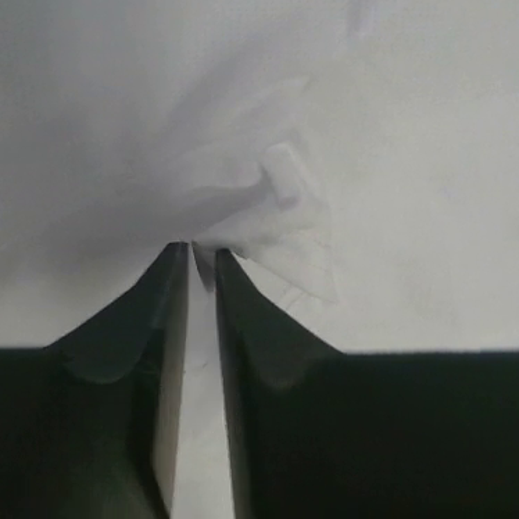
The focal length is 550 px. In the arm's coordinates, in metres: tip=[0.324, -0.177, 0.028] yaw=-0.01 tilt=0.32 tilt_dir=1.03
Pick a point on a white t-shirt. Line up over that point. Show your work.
White t-shirt: at (256, 186)
Going straight down, the gripper lands at: (190, 225)
Offset right in the picture ≈ 0.019 m
Offset up in the picture ≈ 0.012 m
Picture right, in the arm's axes = (cos(yaw), sin(yaw)) = (cos(-0.01), sin(-0.01)) = (1.000, -0.010)
Picture up, in the arm's axes = (-sin(yaw), cos(yaw)) = (0.010, 1.000)
Move = offset right × picture right + offset up × picture up = 0.019 × (1.000, -0.010) + 0.012 × (0.010, 1.000) = (0.019, 0.012) m
Goal = tip + move = (0.324, -0.177) + (0.019, 0.012) = (0.343, -0.165) m
Distance to move = √(0.019² + 0.012²) = 0.022 m
Already lined up (within 0.02 m)? 0.022 ≥ 0.02, so no
